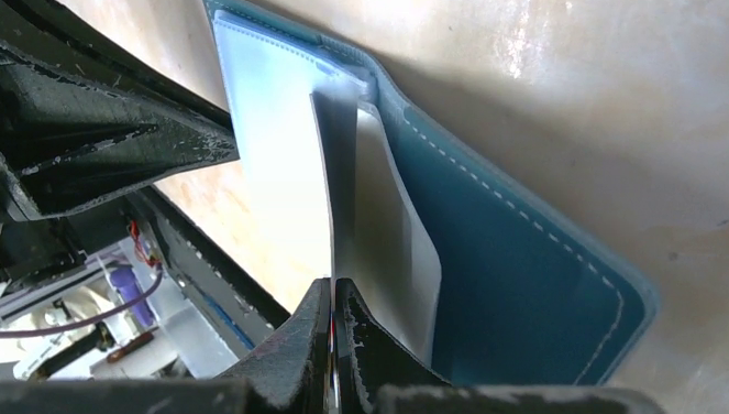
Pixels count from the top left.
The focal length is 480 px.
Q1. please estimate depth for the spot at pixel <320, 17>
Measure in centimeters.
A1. I'd say 12.9cm.

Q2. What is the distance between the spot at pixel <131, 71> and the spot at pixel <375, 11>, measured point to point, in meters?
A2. It's about 0.100m.

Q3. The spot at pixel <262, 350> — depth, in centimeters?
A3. That's 8.8cm.

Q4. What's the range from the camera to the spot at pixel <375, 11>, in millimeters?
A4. Roughly 112mm from the viewpoint.

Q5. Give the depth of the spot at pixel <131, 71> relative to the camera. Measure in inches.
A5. Its depth is about 6.5in.

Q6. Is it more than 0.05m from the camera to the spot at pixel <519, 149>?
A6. Yes

